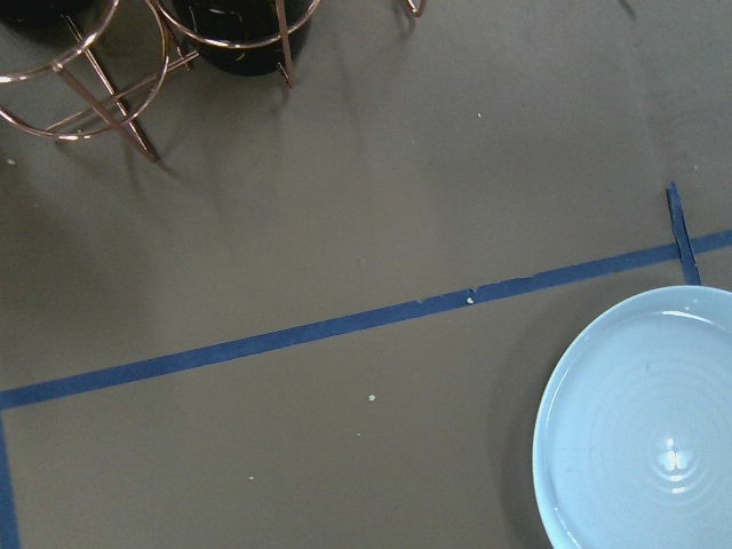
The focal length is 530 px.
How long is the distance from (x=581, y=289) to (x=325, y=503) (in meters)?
0.19

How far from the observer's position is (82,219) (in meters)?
0.29

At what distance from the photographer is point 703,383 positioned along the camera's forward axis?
0.31 meters

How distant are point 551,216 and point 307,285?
150mm

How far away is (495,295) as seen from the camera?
308mm

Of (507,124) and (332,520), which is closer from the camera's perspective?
(332,520)

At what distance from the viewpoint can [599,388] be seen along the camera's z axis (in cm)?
30.6

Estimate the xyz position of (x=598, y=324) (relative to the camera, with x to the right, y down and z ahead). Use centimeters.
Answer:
(12.9, 2.6, 29.5)

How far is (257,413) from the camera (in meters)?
0.29

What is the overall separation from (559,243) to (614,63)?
12.0 centimetres

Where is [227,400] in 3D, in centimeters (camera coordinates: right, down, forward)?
(-7.6, 6.7, 28.9)

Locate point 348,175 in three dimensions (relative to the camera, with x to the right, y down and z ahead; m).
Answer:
(-0.011, -0.059, 0.306)

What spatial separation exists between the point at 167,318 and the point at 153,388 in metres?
0.04

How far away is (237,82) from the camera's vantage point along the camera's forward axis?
30.5cm

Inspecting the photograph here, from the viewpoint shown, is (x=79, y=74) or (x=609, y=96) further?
(x=609, y=96)

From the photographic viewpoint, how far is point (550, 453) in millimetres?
299

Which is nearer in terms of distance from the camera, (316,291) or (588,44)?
(316,291)

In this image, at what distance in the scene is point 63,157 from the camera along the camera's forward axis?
0.959 feet

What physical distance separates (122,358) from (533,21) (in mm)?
311

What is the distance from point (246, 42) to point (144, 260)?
127mm

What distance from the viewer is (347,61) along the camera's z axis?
312 mm
